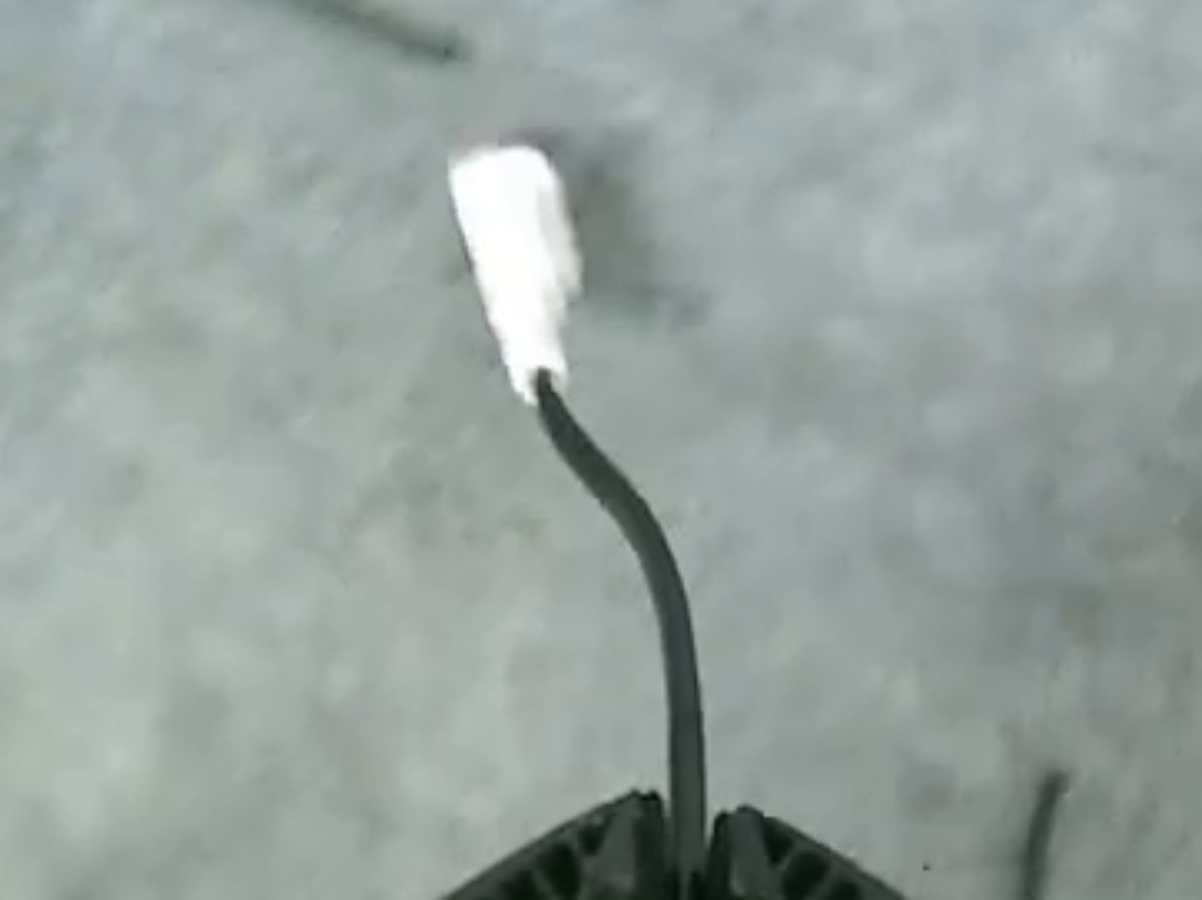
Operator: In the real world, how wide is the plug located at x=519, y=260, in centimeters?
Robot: 2 centimeters
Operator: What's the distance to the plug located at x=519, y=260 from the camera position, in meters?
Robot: 0.22 meters
